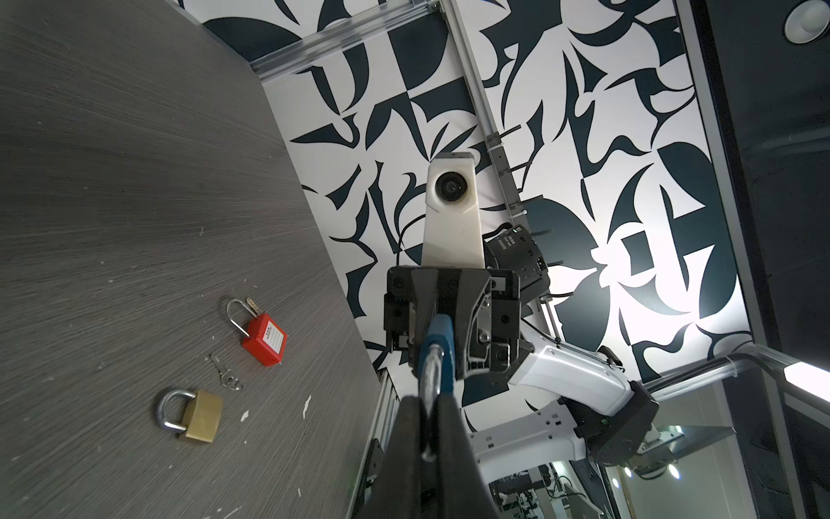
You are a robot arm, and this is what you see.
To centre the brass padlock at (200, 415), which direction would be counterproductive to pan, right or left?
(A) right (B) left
A
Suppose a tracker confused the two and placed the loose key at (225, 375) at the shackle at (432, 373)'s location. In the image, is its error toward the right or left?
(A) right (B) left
A
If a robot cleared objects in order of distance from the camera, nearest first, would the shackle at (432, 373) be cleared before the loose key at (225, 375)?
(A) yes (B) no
A
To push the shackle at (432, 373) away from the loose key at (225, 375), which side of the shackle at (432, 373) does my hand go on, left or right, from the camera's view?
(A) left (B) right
A
